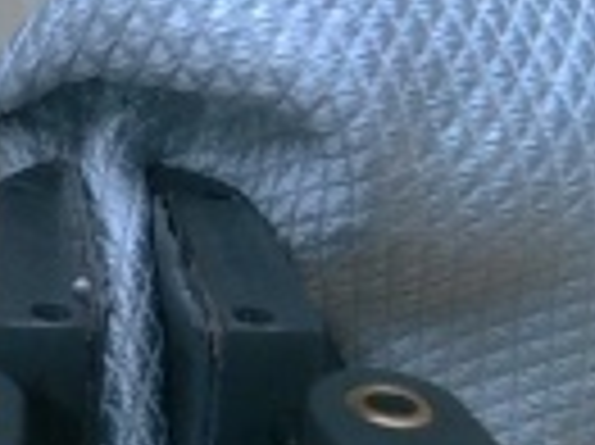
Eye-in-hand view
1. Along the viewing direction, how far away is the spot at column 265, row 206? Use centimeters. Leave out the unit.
10.1
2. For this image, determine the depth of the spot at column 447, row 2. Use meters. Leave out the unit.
0.102
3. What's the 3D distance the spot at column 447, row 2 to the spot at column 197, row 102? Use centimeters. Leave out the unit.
2.6
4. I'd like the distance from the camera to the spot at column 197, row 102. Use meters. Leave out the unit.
0.099
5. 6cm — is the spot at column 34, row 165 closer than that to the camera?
no
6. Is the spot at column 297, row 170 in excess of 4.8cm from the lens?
yes
